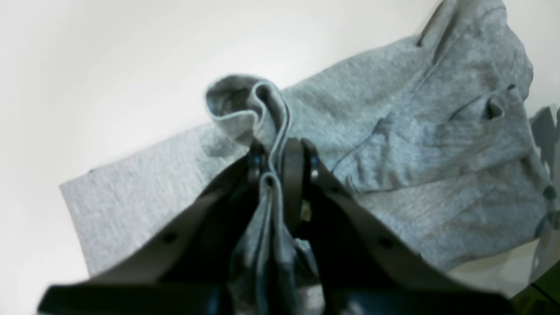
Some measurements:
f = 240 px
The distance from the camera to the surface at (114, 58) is 20.7 cm.
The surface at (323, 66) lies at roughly 22.8 cm from the camera.
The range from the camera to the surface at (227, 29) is 21.8 cm.
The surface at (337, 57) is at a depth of 22.8 cm.
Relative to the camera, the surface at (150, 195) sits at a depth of 20.2 cm.
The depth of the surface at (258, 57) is 22.1 cm.
